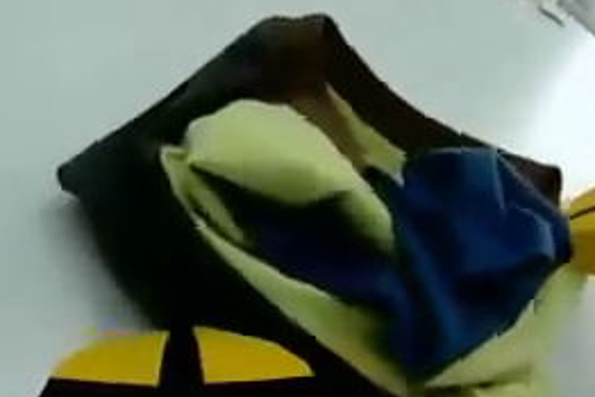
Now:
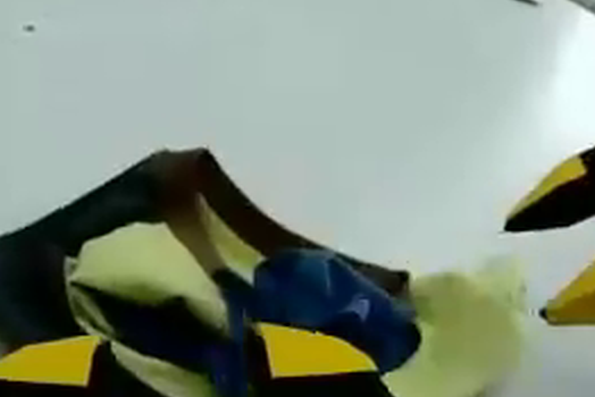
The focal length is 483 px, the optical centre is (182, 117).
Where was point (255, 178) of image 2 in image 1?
hidden
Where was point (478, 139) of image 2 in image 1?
[514, 123]
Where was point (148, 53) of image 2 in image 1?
out of view
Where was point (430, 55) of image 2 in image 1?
[459, 34]
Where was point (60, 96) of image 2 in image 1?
out of view
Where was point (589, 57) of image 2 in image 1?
out of view
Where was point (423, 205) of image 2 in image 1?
hidden
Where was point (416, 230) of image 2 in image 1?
hidden
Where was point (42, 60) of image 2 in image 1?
out of view
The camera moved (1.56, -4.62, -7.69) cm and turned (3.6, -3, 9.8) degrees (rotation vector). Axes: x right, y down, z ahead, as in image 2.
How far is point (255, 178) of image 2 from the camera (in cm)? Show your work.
In image 1: hidden, so can't triangulate
Depth by eye: about 35.0 cm
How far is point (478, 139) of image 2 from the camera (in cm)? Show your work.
In image 1: (514, 123)
Lens distortion: too large to triangulate
Depth by eye: about 41.4 cm
